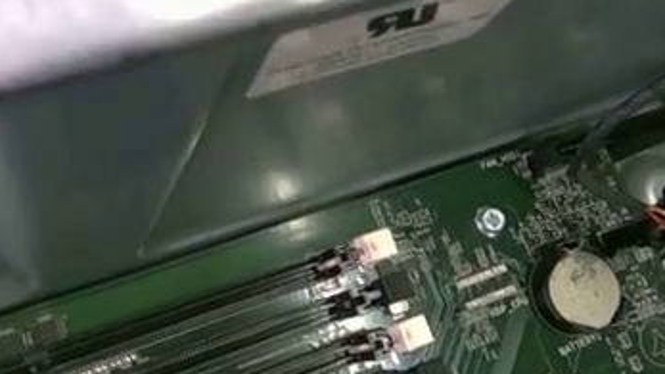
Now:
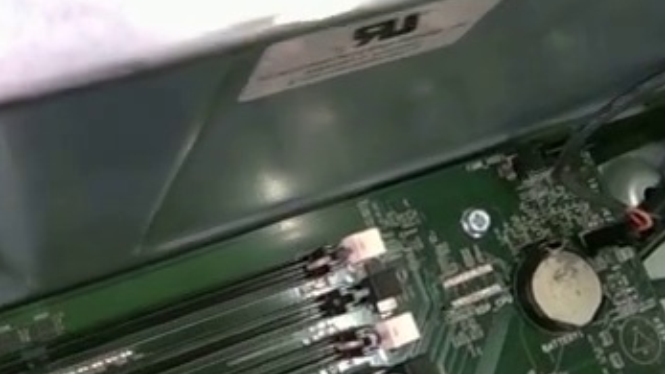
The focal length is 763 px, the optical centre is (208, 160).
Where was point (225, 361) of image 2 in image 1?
[233, 365]
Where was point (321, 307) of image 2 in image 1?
[331, 310]
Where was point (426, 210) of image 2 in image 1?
[438, 209]
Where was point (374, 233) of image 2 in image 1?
[386, 233]
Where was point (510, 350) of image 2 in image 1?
[526, 353]
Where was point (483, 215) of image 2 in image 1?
[498, 214]
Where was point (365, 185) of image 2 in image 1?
[376, 183]
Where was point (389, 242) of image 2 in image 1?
[401, 242]
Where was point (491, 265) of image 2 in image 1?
[505, 266]
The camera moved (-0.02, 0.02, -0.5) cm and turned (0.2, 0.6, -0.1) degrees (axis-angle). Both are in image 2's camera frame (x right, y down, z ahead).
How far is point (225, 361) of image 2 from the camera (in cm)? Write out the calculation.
In image 1: (233, 365)
Lens distortion: small
Without the rotation = (233, 365) rotated by (-0.2, -0.6, 0.1) degrees = (225, 368)
Disparity in y = 368 - 361 = 7 px, too small to triangulate
Estimated depth ≈ 18.0 cm
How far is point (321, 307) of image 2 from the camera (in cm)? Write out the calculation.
In image 1: (331, 310)
Lens distortion: small
Without the rotation = (331, 310) rotated by (-0.2, -0.6, 0.1) degrees = (323, 313)
Disparity in y = 313 - 307 = 6 px, too small to triangulate
Estimated depth ≈ 18.5 cm
